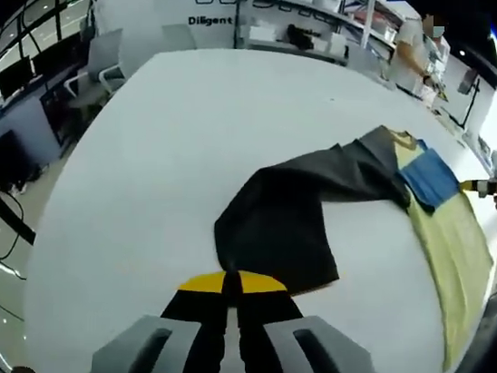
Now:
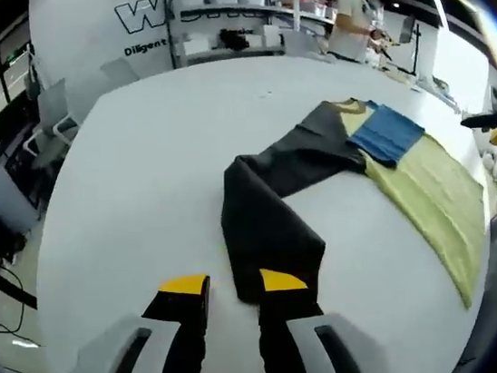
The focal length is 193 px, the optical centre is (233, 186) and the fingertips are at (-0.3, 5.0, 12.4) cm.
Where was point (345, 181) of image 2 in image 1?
[384, 210]
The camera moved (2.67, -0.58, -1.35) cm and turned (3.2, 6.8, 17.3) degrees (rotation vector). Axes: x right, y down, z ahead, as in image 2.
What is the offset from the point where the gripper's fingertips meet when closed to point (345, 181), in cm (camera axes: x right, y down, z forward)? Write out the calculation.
Same point in image 1: (384, 210)
Lens distortion: too large to triangulate
Depth ≈ 20.0 cm
Right of the camera ≈ 13.1 cm
Down from the camera ≈ -0.6 cm
Offset = (right, down, depth) − fingertips = (13.1, -0.6, 20.0) − (-0.3, 5.0, 12.4) = (13.4, -5.6, 7.6) cm
Would the fingertips close on that exact spot? no
